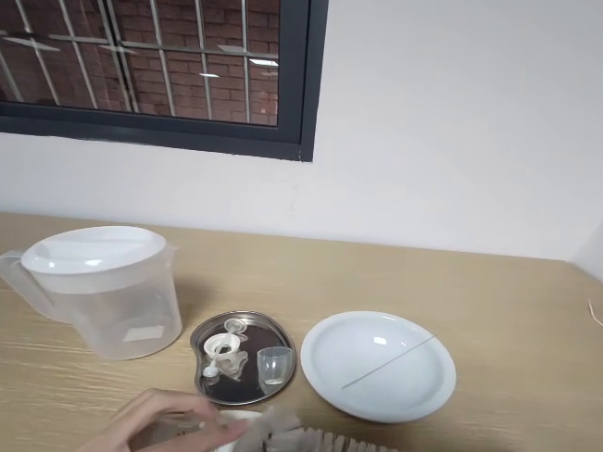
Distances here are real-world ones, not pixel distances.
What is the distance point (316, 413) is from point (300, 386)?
0.050m

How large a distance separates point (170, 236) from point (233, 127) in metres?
0.404

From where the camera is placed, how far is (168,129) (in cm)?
79.7

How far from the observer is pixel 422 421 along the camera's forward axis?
0.303m

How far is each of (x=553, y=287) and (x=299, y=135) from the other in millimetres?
825

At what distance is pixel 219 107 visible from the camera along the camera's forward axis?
5.397 feet

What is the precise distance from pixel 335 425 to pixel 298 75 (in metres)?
0.853

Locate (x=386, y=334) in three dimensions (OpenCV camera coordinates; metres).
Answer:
(0.121, 0.205, 0.380)

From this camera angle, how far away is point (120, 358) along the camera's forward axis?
1.373 ft

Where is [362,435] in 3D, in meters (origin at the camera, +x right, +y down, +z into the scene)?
(0.067, 0.311, 0.285)

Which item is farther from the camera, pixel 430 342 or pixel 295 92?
pixel 295 92

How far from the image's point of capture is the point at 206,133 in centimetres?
80.2

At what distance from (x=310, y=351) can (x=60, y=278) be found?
313mm

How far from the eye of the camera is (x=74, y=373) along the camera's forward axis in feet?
1.298

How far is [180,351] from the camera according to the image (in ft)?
1.395

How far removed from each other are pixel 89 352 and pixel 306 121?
2.399 feet

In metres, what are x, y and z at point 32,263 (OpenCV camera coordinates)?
(-0.286, 0.055, 0.338)

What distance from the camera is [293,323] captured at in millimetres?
501

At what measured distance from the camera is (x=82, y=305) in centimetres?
39.1
